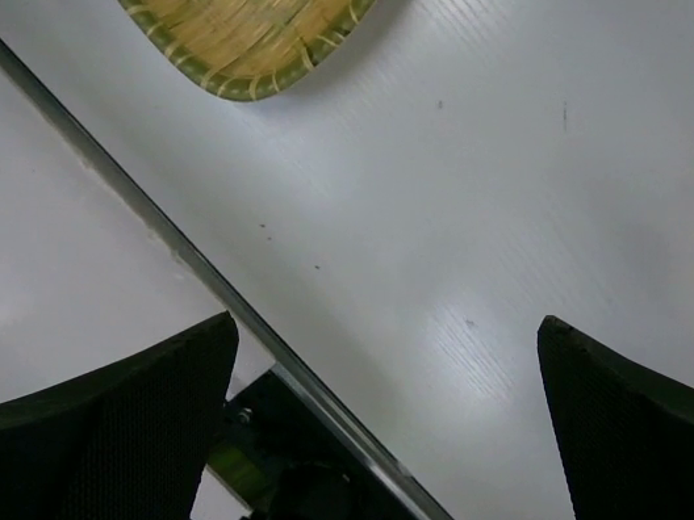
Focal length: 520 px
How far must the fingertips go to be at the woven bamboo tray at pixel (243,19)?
23.5 cm

